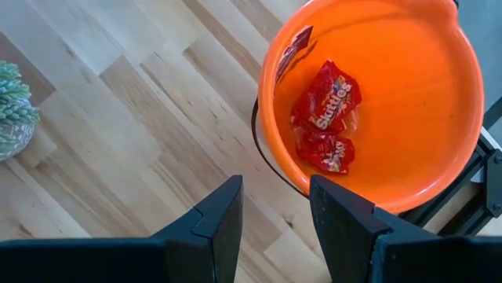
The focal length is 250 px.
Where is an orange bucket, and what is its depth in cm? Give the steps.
Pixel: (439, 169)
Edges: (259, 106), (483, 106)
Apparent size = 483 - 259 = 224 px
Real size ≈ 16.9 cm
Distance from the camera = focal length * real size / apparent size = 250 * 16.9 / 224 = 18.9 cm
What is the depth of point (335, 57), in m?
0.273
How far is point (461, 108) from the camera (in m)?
0.197
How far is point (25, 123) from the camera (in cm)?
23.3
